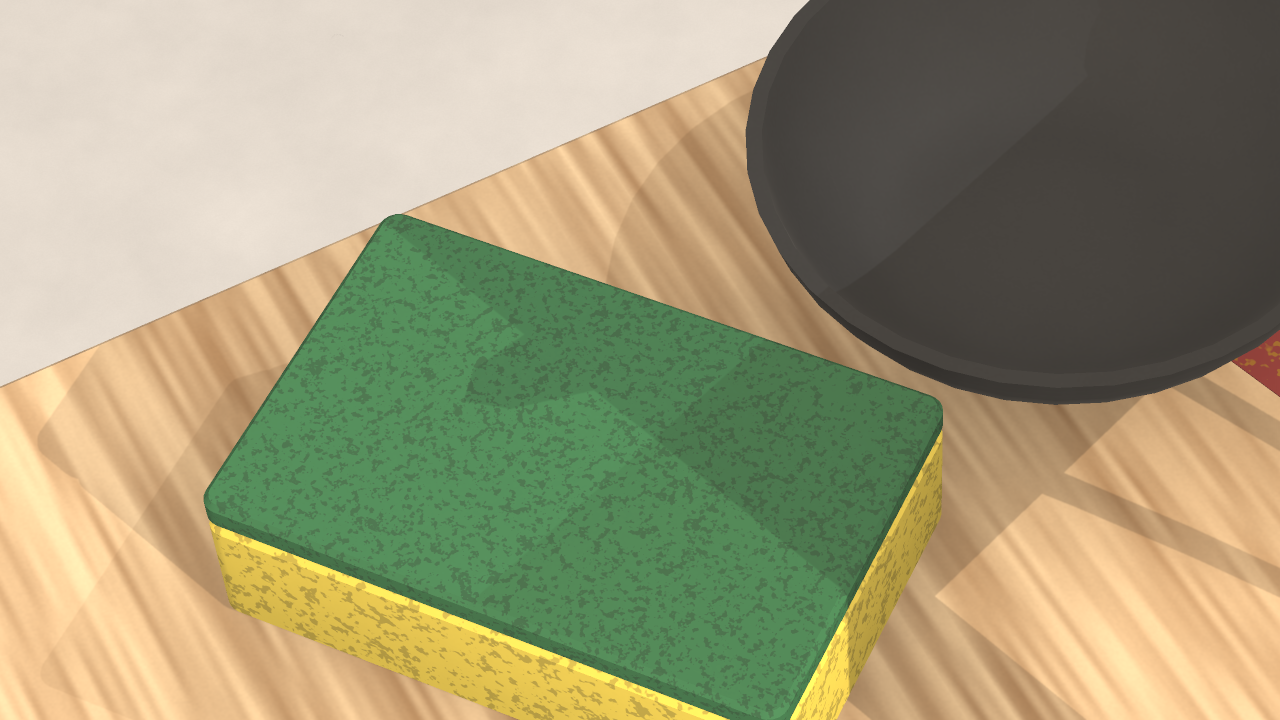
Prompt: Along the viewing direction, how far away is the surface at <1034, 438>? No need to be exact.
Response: 69 centimeters

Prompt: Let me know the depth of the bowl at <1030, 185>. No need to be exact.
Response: 72 centimeters

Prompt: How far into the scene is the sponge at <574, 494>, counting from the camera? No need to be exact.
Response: 65 centimeters

